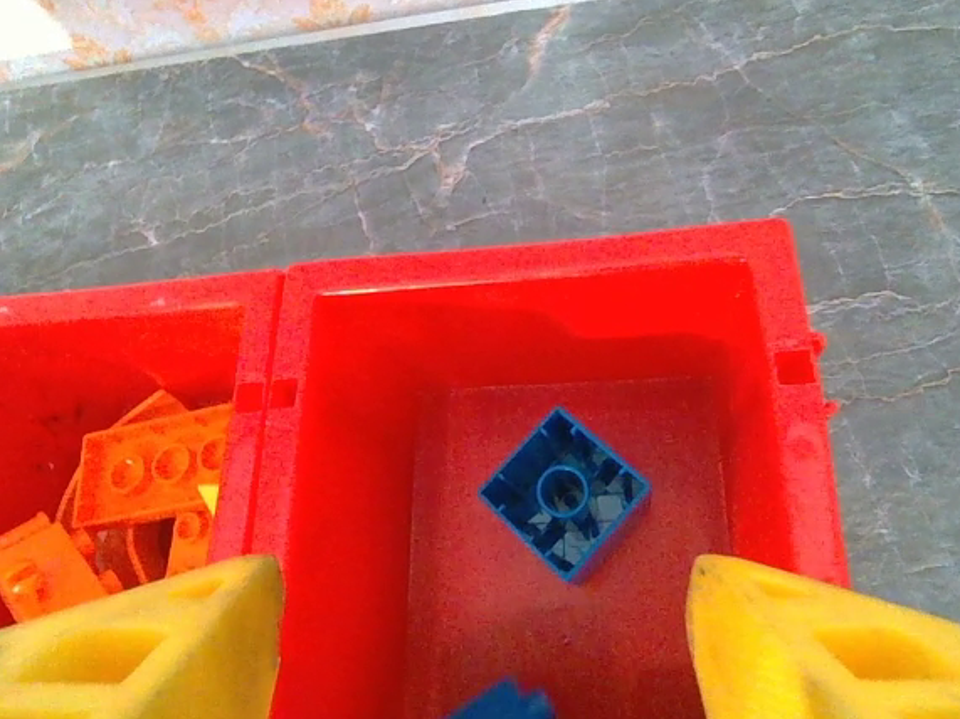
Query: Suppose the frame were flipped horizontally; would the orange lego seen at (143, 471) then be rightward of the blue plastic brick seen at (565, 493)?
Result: yes
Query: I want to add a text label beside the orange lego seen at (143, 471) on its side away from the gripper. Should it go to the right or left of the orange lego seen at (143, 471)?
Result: left
